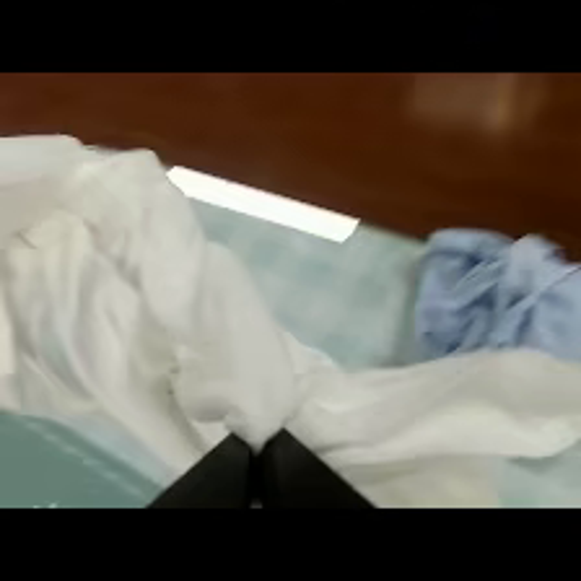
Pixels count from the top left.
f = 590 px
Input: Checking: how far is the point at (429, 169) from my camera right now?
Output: 66.0 cm
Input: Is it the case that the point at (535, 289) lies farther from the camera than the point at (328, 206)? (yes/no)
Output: no
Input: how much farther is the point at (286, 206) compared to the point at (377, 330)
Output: 9.9 cm
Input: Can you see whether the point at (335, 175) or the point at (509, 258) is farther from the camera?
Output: the point at (335, 175)
